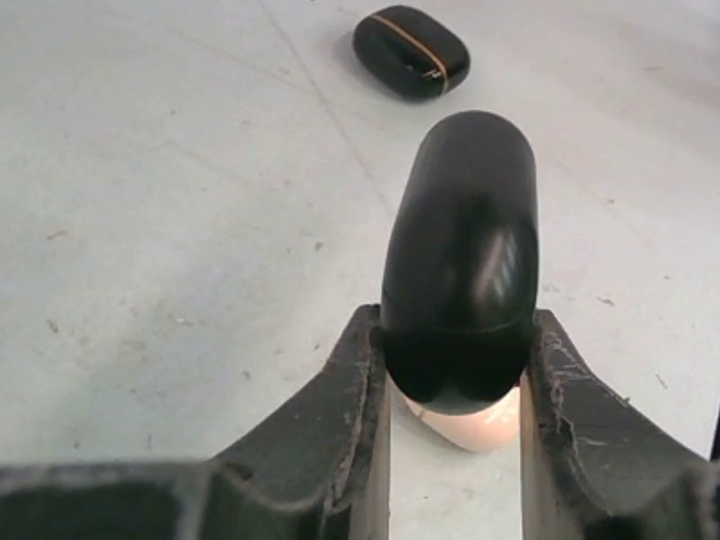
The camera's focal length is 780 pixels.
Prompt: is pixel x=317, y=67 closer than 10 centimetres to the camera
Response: nope

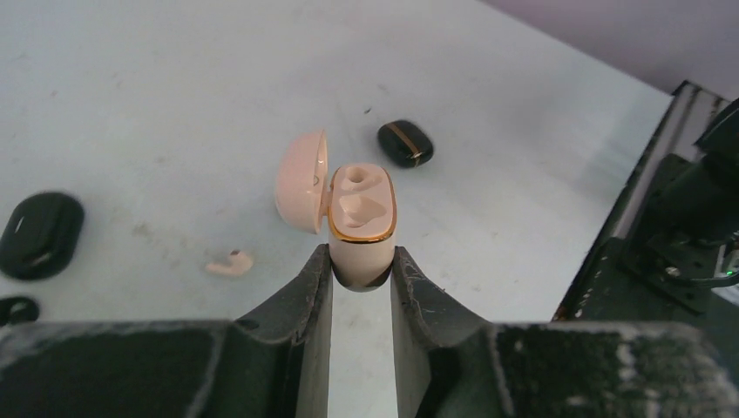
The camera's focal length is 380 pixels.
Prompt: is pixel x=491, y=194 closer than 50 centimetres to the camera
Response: yep

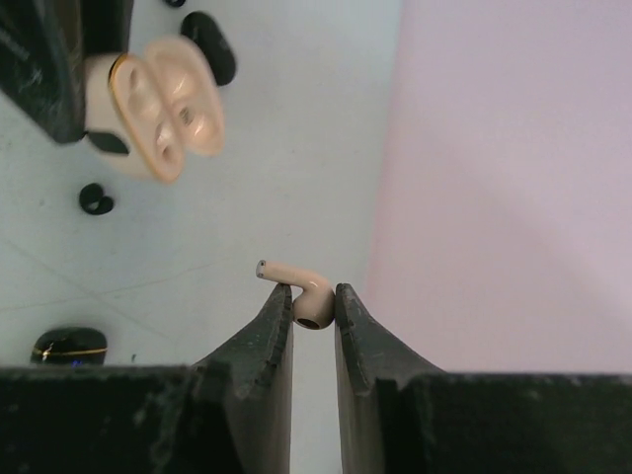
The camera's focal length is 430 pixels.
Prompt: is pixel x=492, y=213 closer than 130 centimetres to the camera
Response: yep

